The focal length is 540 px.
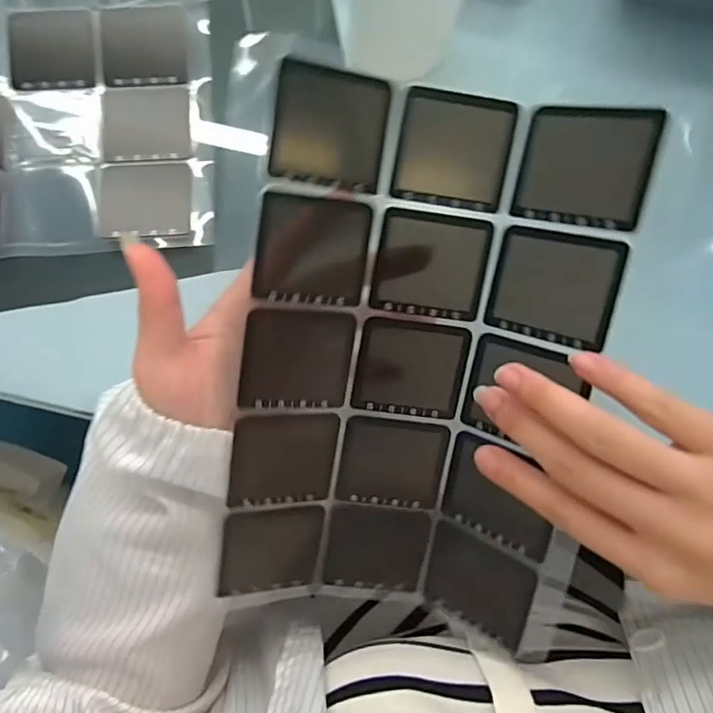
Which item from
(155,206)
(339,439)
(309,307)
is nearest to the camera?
(309,307)

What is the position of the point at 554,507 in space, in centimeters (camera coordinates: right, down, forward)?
(8.5, 6.5, 24.5)

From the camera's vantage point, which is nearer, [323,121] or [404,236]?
[323,121]

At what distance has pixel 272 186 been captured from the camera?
0.746ft

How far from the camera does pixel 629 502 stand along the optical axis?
0.219 meters

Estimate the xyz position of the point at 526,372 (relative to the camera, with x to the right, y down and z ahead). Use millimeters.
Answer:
(74, 6, 243)

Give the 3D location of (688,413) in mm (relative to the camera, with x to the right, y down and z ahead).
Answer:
(122, 20, 210)

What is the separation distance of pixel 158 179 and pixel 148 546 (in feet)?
0.710

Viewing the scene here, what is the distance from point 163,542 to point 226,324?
0.119 meters

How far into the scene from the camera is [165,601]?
286mm

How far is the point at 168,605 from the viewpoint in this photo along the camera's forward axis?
11.30 inches

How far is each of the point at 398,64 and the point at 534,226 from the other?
0.518 ft

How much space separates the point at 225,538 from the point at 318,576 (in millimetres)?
63

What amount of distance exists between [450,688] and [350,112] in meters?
0.275

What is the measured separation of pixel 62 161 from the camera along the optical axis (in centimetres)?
32.5

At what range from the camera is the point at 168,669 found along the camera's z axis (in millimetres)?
303

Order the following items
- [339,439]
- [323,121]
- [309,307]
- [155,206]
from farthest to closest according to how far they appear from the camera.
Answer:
1. [155,206]
2. [339,439]
3. [309,307]
4. [323,121]

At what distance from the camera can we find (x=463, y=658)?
11.69 inches

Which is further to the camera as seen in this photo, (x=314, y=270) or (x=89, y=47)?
(x=89, y=47)

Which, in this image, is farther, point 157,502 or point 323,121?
point 157,502

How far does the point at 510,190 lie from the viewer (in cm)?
25.6

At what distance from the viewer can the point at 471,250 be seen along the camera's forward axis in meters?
0.264

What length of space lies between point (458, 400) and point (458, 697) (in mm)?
140
